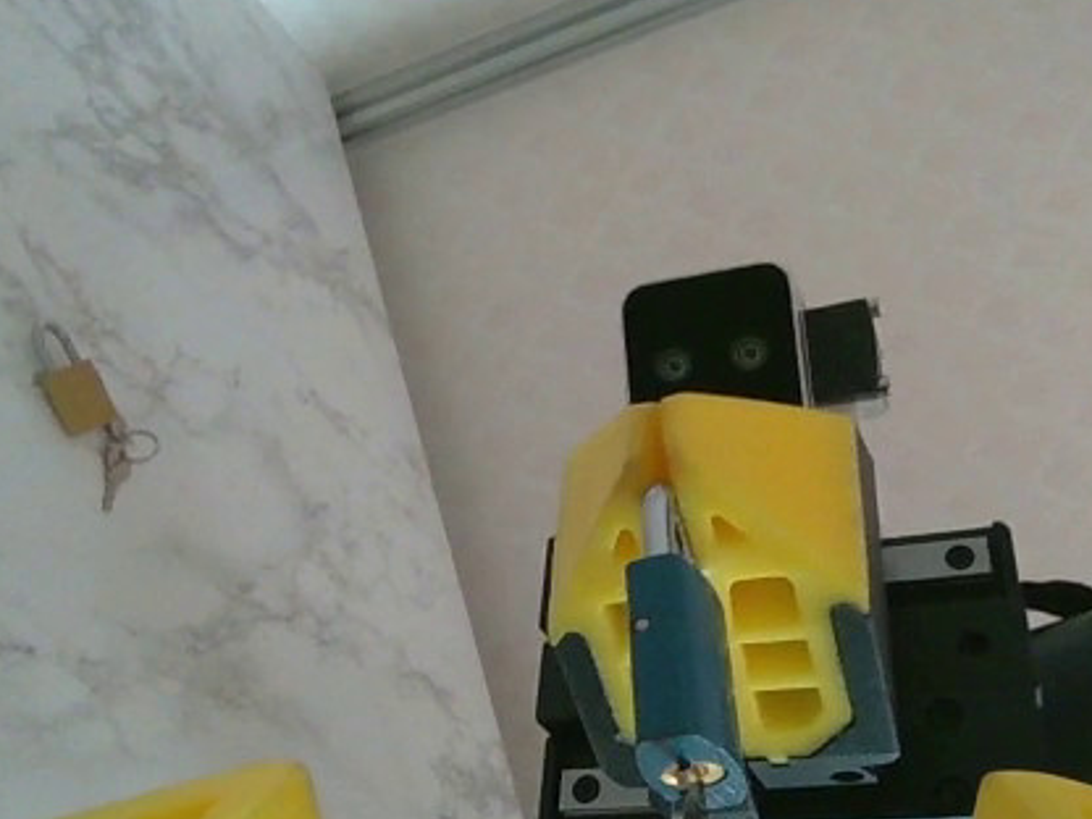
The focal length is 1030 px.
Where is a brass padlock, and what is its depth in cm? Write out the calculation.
Pixel: (77, 395)
Endpoints: (39, 329), (97, 429)
Span in pixels = sqrt((97 - 39)^2 + (429 - 329)^2) = 116 px
Actual span: about 4.3 cm
Depth = focal length * actual span / span in pixels = 1030 * 4.3 / 116 = 38.2 cm
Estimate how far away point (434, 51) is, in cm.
86.2
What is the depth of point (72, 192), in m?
0.427
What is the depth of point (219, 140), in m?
0.595
